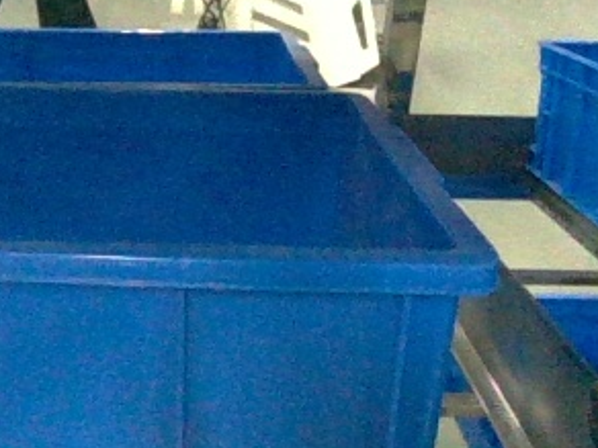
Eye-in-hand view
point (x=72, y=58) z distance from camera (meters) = 0.972
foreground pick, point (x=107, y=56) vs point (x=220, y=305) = point (x=220, y=305)
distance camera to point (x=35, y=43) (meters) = 0.970
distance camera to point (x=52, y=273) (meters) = 0.343
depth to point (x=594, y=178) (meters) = 0.917
